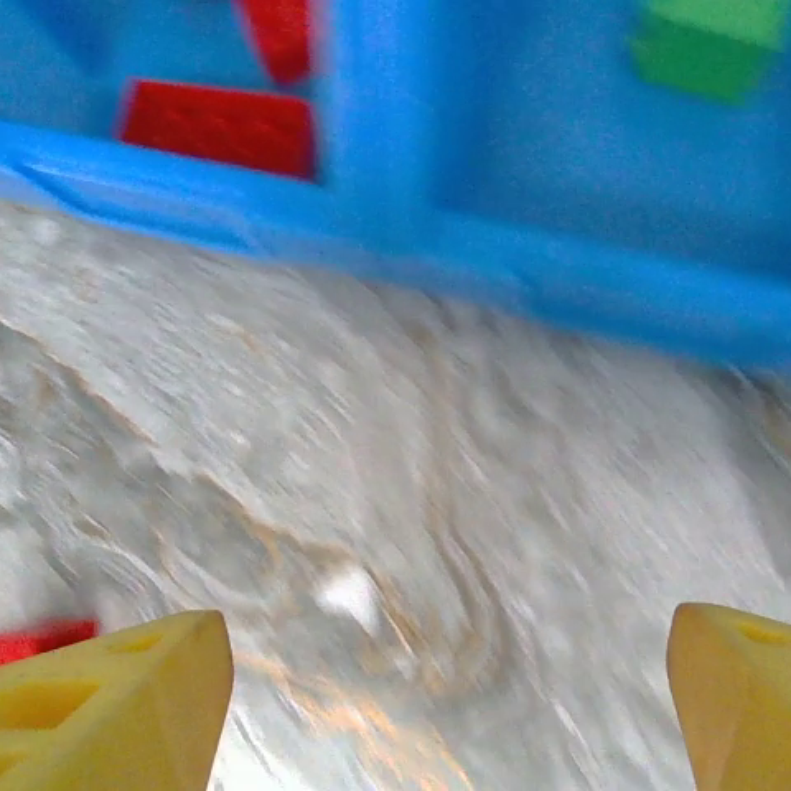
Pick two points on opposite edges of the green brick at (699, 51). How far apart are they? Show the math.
Physical span ≈ 4.9 cm
Opposite edges: (631, 51), (781, 51)
Apparent span = 781 − 631 = 150 px
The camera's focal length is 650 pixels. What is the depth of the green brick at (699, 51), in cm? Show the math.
Distance = focal length × physical span ÷ apparent span = 650 × 4.9 ÷ 150 = 21.2 cm
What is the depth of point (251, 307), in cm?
23.2
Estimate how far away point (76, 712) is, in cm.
6.4
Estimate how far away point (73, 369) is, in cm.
23.2
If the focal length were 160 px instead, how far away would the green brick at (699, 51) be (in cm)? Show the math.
Distance = focal length × physical span ÷ apparent span = 160 × 4.9 ÷ 150 = 5.2 cm
